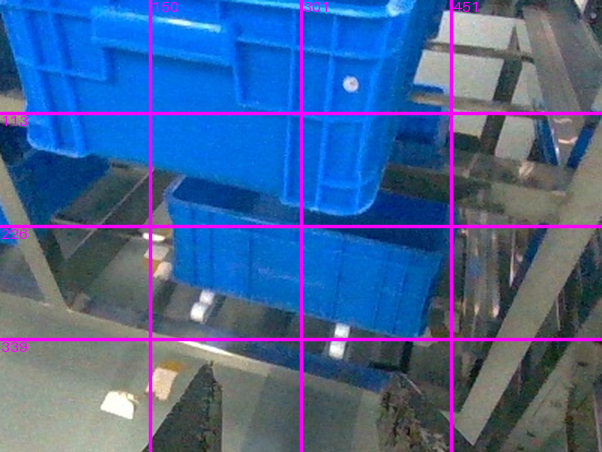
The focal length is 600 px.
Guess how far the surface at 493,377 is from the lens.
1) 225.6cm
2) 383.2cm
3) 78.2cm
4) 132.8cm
3) 78.2cm
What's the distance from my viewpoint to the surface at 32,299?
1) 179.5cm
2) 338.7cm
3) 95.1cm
3) 95.1cm
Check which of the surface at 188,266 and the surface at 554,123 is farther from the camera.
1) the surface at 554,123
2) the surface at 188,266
2) the surface at 188,266
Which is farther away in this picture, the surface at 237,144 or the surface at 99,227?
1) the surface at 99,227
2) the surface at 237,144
1) the surface at 99,227
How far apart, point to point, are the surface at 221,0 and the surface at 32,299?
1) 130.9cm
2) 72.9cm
2) 72.9cm
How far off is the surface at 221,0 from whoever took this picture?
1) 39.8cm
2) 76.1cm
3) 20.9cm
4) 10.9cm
1) 39.8cm
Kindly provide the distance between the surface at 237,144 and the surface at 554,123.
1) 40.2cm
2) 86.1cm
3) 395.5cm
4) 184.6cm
1) 40.2cm
